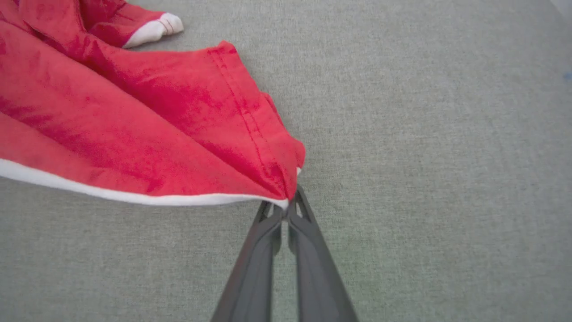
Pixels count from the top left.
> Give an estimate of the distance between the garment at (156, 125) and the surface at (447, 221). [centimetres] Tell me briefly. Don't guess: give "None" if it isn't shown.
The distance is about 19.4 centimeters.
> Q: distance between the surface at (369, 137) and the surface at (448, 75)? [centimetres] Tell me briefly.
It comes to 8.9 centimeters.
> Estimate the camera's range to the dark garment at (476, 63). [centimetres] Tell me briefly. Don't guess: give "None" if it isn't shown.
None
